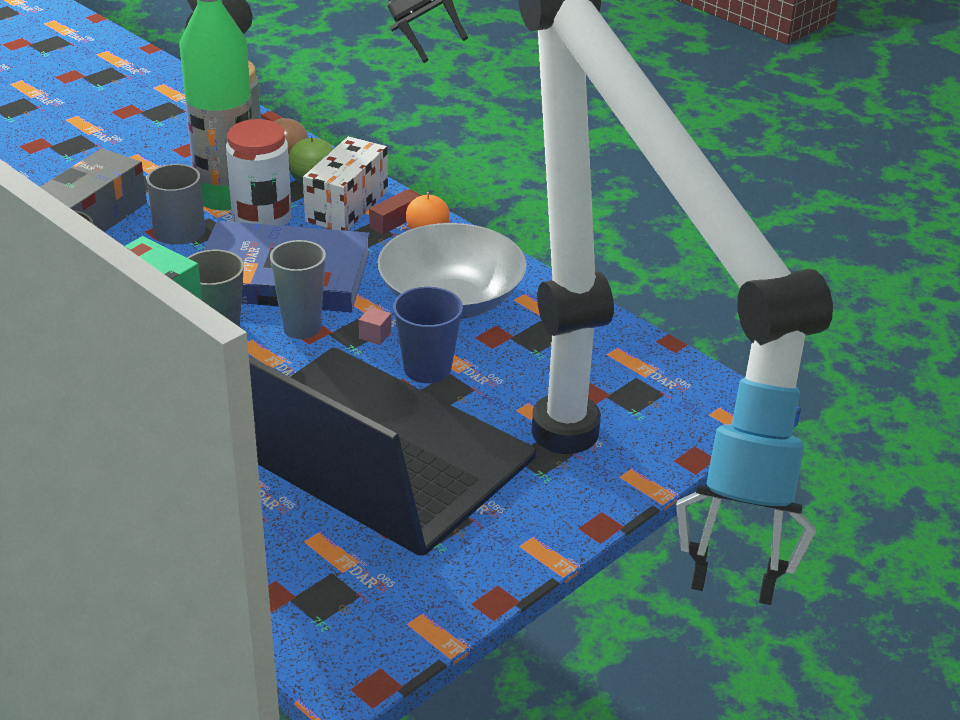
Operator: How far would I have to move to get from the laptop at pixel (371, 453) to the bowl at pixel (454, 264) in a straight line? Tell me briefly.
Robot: Close to 2 feet.
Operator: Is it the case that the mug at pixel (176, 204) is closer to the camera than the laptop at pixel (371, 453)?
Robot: no
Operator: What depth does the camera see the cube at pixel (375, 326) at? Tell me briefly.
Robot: Close to 6 feet.
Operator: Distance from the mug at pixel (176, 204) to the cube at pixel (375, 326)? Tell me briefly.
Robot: I get 1 foot.
